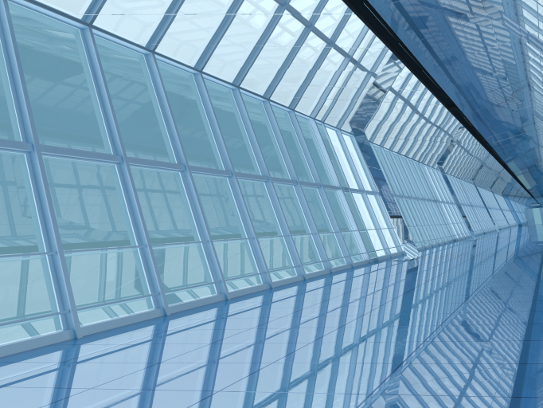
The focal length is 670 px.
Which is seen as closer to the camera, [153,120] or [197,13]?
[197,13]

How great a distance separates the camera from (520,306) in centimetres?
824

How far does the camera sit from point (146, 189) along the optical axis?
38.8 meters

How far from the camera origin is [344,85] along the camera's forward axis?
1428 centimetres

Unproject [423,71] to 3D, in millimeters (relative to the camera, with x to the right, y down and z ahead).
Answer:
(2844, -2433, 12458)

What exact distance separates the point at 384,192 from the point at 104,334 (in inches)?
596

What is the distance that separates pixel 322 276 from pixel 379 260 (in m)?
5.61

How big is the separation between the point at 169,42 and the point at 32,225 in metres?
35.6

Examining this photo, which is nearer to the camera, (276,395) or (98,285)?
(276,395)

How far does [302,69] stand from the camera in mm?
12815

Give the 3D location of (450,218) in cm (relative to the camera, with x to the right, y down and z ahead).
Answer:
(995, 65, 3948)

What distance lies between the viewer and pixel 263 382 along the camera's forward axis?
5035 mm

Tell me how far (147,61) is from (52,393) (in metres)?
8.38

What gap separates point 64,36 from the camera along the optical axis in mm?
45282

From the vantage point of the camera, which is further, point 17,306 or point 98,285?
point 17,306

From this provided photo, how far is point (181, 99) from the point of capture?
39.3 metres

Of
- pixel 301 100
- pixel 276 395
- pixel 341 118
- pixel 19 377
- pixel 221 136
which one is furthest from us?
pixel 341 118

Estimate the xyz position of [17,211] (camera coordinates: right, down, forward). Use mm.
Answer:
(-16522, 463, 44798)

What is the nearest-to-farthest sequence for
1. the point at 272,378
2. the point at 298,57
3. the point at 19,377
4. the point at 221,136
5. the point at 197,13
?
the point at 272,378, the point at 19,377, the point at 197,13, the point at 298,57, the point at 221,136

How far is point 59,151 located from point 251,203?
84.7 ft

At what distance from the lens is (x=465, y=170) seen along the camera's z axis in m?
43.4

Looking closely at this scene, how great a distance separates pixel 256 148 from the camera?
16022mm

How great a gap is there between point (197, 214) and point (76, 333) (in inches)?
169
